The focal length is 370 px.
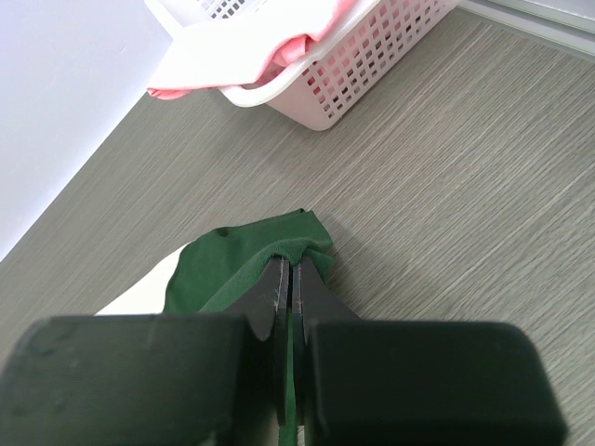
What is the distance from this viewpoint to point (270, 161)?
37.5 cm

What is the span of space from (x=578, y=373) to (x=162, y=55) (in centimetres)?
66.9

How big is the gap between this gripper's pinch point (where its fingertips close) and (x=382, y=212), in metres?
0.157

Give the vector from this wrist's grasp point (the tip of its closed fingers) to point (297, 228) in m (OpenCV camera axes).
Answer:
(0.002, -0.014, 0.143)

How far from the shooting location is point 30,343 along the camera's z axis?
0.034m

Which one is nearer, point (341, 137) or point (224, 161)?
point (341, 137)

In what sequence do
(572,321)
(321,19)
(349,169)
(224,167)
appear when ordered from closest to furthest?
1. (572,321)
2. (321,19)
3. (349,169)
4. (224,167)

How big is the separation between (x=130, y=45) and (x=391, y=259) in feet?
1.732

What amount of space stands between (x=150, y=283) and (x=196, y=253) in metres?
0.066

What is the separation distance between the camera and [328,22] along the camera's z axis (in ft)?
0.735

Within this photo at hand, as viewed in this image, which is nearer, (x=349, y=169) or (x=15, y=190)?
(x=349, y=169)

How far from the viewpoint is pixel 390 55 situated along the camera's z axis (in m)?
0.314

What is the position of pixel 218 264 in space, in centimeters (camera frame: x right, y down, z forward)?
(-6.7, 3.5, 30.7)

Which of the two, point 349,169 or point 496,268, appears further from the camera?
point 349,169

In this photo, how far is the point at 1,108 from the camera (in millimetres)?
523

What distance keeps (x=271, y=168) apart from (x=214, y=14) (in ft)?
0.884

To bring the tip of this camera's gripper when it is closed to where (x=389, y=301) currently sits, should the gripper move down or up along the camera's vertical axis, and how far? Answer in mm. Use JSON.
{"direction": "down", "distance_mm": 38}

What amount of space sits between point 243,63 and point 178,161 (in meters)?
0.231

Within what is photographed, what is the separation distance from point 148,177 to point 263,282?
0.431 metres

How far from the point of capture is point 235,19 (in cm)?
31.8

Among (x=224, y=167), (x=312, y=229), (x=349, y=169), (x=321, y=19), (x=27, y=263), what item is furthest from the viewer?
(x=27, y=263)

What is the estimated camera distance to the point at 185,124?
1.602 feet

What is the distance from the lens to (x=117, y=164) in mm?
547

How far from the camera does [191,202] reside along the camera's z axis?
41.9cm

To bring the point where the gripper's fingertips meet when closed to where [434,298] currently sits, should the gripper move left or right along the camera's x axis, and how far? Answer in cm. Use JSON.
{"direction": "right", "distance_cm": 9.4}

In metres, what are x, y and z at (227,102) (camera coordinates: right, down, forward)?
(-0.090, -0.150, 0.454)

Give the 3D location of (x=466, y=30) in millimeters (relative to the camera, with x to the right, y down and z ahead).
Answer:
(144, -166, 310)
